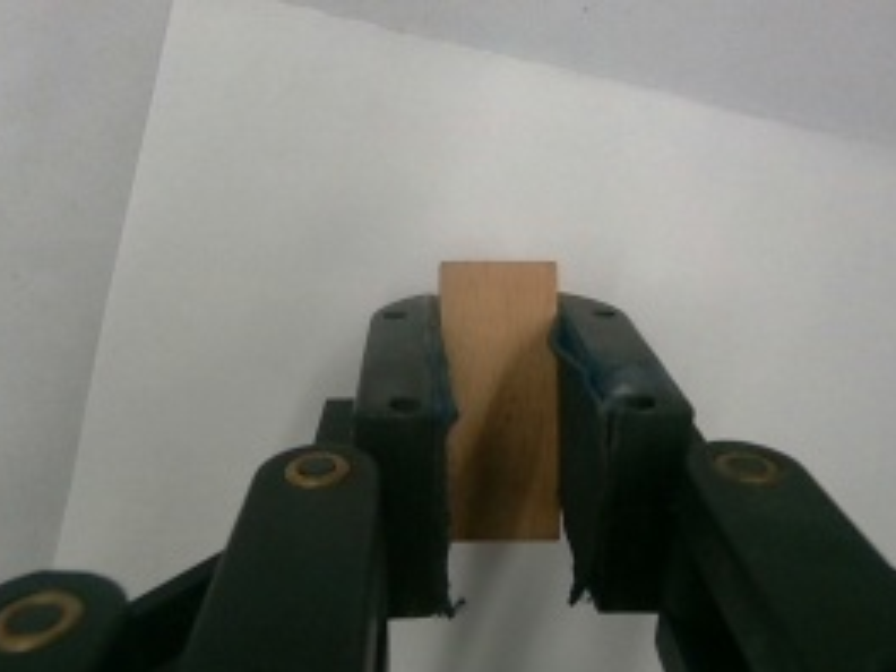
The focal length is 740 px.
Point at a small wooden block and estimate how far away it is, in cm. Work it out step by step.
Location: (497, 296)
Endpoints: (496, 262), (500, 537)
Size in the image = sqrt((500 - 496)^2 + (537 - 262)^2) = 275 px
True size: about 3.8 cm
Distance from the camera = focal length * true size / size in the image = 740 * 3.8 / 275 = 10.2 cm
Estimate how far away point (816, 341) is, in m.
0.12
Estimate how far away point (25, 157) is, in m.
0.11
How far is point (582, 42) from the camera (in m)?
0.12
